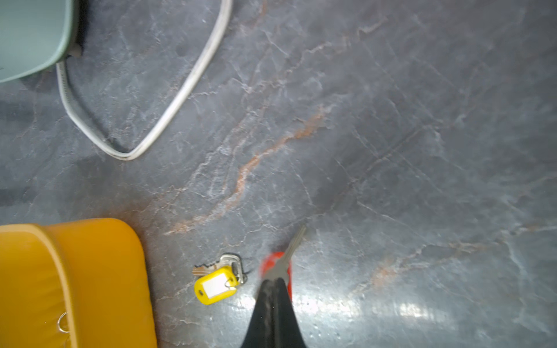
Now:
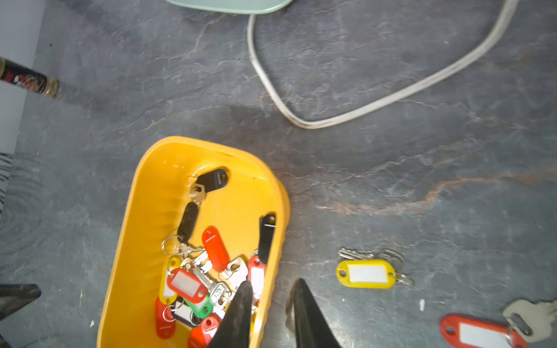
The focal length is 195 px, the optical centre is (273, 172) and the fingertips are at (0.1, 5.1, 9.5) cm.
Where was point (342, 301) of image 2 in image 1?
[210, 319]
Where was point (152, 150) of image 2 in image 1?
out of view
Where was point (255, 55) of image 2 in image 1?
[68, 105]
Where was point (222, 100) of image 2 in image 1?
[69, 159]
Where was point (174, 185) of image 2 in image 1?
[44, 264]
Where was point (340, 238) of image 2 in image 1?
[190, 258]
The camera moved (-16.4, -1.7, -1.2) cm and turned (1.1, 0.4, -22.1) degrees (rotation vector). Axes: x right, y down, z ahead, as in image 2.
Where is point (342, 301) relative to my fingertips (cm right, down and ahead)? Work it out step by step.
Same point in image 1: (210, 319)
Lens distortion: small
Without the rotation = (210, 319) rotated by (-1.1, -0.4, 22.1) degrees = (155, 290)
Shift in x = 155 - 342 = -187 px
Pixels from centre = 155 - 273 = -118 px
Depth = (focal length * move right - pixels from centre * move ahead) / shift = (195 * (-16.4) - (-118) * (-1.2)) / (-187) = (-3198 - 141.6) / (-187) = -3339.6 / (-187) = 17.9 cm
Right of the camera: about 6.3 cm
Down from the camera: about 11.0 cm
From the fingertips = (right, down, depth) - fingertips = (6.3, 11.0, 17.9) - (0.1, 5.1, 9.5) = (6.2, 5.9, 8.4) cm
Between the fingers? no
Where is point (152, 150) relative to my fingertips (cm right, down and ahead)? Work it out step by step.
Same point in image 1: out of view, so can't triangulate
Depth: about 19.4 cm
Right of the camera: about -12.0 cm
Down from the camera: about -2.0 cm
From the fingertips = (right, down, depth) - fingertips = (-12.0, -2.0, 19.4) - (0.1, 5.1, 9.5) = (-12.1, -7.1, 9.9) cm
Between the fingers? no
